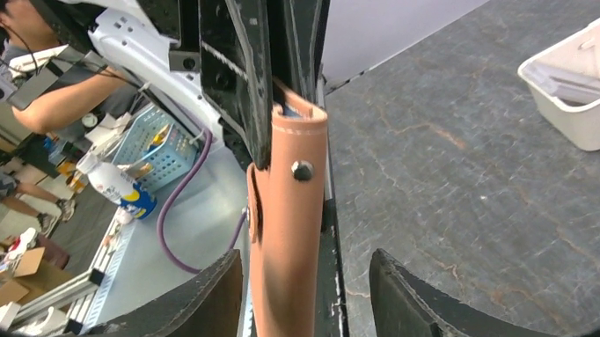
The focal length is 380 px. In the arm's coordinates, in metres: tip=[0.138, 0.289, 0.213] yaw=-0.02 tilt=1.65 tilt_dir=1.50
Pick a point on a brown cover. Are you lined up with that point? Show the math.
Brown cover: pixel (287, 200)
Going straight down, the gripper lands at: (305, 255)
Error right in the picture ≈ 0.014 m, ignoring height (the point only appears left of the landing spot because of the viewpoint)
Error up in the picture ≈ -0.007 m, ignoring height (the point only appears above the landing spot because of the viewpoint)
Picture right, in the arm's axes = (cos(yaw), sin(yaw)) = (cos(-0.02), sin(-0.02)) = (1.000, -0.020)
Picture up, in the arm's axes = (-sin(yaw), cos(yaw)) = (0.020, 1.000)
Move = error right · picture right + error up · picture up = 0.014 · (1.000, -0.020) + (-0.007) · (0.020, 1.000) = (0.014, -0.007) m
Target = tip + move = (0.138, 0.289) + (0.014, -0.007) = (0.152, 0.282) m
Distance to move = √(0.014² + (-0.007)²) = 0.016 m
Lined up (within 0.02 m)? 0.016 < 0.02, so yes
